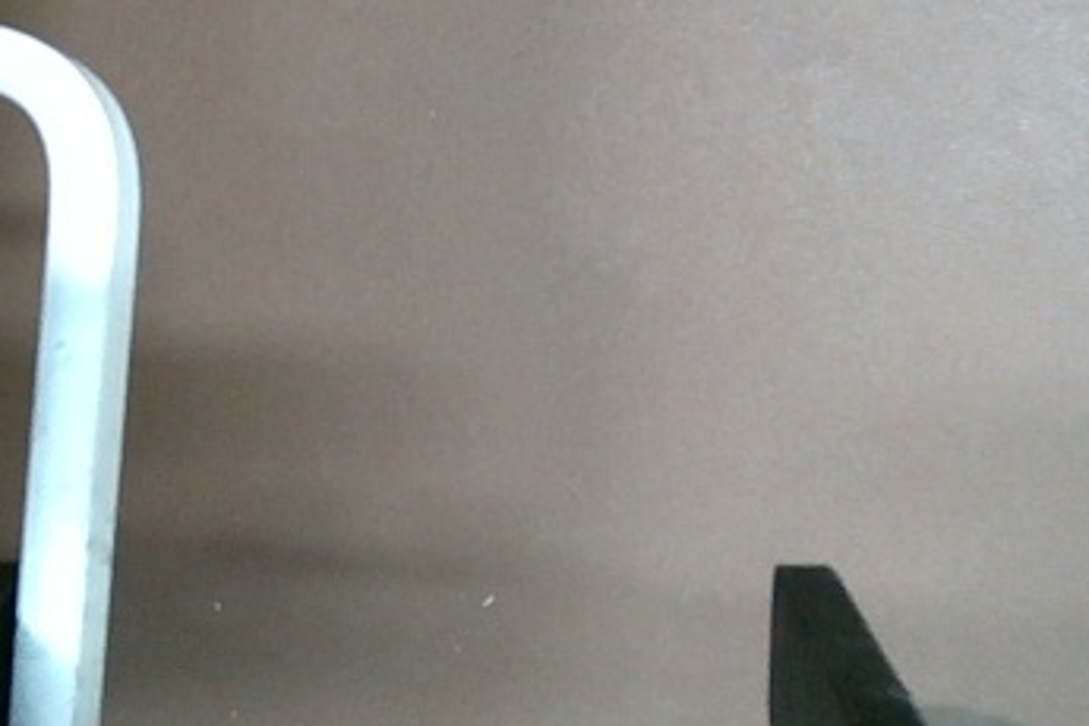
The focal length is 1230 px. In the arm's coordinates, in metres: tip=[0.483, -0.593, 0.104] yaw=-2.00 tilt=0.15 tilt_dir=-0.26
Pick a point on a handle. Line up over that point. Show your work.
Handle: pixel (74, 462)
Where the gripper would land: (461, 488)
Error right in the picture: about -0.033 m
Error up in the picture: about 0.031 m
Picture right, in the arm's axes = (cos(yaw), sin(yaw)) = (cos(-2.00), sin(-2.00)) = (-0.416, -0.909)
Picture up, in the arm's axes = (-sin(yaw), cos(yaw)) = (0.909, -0.416)
Move = error right * picture right + error up * picture up = -0.033 * (-0.416, -0.909) + 0.031 * (0.909, -0.416) = (0.042, 0.017) m
New position = tip + move = (0.483, -0.593) + (0.042, 0.017) = (0.525, -0.576) m
Length of the move = sqrt(0.042^2 + 0.017^2) = 0.045 m
Lined up to begin with (within 0.02 m)? 0.045 >= 0.02, so no
